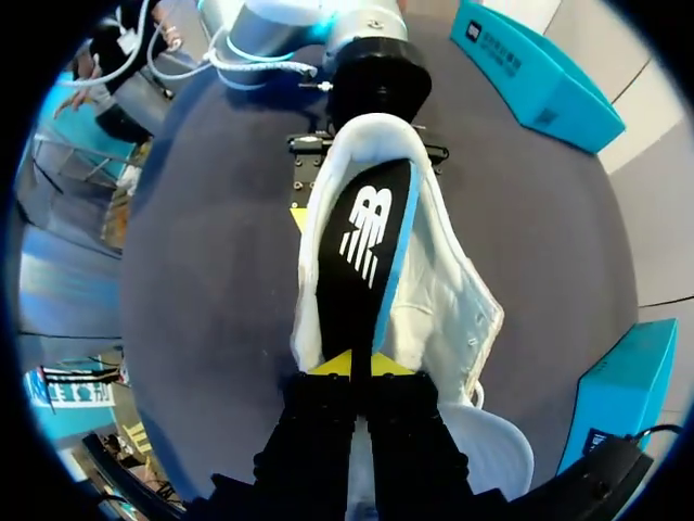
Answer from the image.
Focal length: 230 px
Which lies at a shorter distance from the camera: the spot at (508, 318) or the insole at (363, 244)?
insole at (363, 244)
For the spot at (271, 91) and the spot at (257, 244), how much farther from the camera is the first? [centimeters] Just the number.
4.4
What is the depth value of the spot at (248, 363)? [centimeters] Just the number.
18.2
the depth at the spot at (309, 217)? [centimeters] Just the number.
11.7
